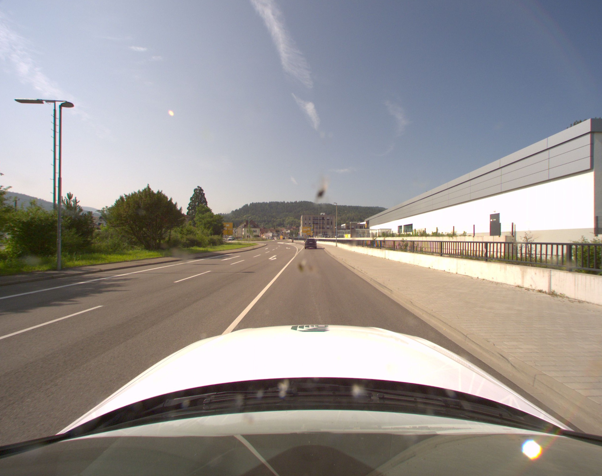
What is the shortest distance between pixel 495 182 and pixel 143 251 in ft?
109

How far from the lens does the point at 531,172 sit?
1713 centimetres

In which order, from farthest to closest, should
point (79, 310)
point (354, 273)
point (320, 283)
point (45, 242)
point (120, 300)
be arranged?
point (45, 242), point (354, 273), point (320, 283), point (120, 300), point (79, 310)

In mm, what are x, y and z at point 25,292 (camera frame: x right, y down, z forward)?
(-8689, 1707, 7449)

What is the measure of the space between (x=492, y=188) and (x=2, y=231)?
34.8m

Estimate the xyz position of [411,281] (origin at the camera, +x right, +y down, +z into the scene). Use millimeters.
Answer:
(3619, 1413, 7425)

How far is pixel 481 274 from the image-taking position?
7951mm

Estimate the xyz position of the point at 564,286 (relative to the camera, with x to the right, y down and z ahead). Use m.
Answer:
(6.40, 1.17, 5.42)

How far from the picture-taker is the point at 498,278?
7264mm

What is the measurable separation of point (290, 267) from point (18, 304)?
952cm

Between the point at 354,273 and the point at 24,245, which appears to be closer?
the point at 354,273

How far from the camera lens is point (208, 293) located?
263 inches

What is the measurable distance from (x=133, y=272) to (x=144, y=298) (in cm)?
700

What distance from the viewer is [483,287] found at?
641 cm

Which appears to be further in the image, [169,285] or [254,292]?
[169,285]

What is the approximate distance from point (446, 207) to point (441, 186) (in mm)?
2880

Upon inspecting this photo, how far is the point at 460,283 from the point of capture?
22.6 feet

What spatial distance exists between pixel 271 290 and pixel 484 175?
25.7 meters

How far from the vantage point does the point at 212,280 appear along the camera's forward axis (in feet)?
28.9

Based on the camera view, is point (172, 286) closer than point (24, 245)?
Yes

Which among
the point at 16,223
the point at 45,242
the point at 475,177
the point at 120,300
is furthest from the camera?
the point at 475,177

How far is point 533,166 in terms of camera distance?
1693 cm

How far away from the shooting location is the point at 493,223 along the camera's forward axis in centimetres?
2122
